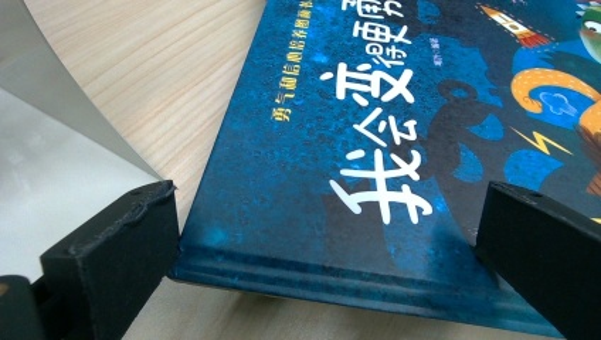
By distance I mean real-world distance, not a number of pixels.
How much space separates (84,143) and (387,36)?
0.164 metres

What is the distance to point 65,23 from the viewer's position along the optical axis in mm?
209

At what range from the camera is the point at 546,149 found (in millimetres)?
110

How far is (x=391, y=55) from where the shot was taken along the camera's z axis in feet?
0.474

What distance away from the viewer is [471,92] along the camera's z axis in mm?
130

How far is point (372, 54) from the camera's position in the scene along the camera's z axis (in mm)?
144

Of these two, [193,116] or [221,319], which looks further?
[193,116]

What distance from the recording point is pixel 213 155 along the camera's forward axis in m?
0.102

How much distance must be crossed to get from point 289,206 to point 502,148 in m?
0.079

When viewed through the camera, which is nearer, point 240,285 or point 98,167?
point 240,285

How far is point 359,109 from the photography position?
11.7 cm

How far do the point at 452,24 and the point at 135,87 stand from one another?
18.5 centimetres

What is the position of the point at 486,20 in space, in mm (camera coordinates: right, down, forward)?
(105, -84, 171)

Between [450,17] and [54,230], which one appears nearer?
[54,230]

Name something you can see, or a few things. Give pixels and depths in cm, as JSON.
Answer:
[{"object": "blue book", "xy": [340, 142], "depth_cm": 10.5}]

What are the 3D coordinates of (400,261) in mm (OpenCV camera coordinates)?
(28, 25, 85)

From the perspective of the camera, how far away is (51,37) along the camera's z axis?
201 mm

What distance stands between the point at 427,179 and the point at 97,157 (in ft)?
0.499
